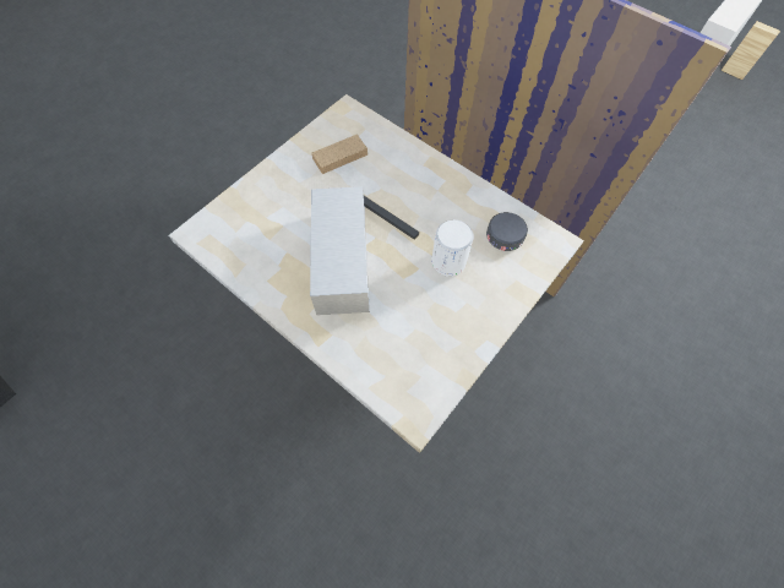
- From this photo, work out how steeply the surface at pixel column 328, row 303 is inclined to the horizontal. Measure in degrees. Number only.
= 90
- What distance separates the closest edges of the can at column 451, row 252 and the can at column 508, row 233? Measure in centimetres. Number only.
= 7
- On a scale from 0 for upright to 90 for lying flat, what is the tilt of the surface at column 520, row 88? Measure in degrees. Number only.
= 0
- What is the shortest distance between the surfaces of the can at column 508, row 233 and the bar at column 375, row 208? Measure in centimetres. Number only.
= 15
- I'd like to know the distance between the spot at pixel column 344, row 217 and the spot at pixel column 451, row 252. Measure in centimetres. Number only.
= 23
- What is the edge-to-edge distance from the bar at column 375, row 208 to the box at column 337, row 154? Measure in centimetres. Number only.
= 11
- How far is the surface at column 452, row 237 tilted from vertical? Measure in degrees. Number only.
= 90
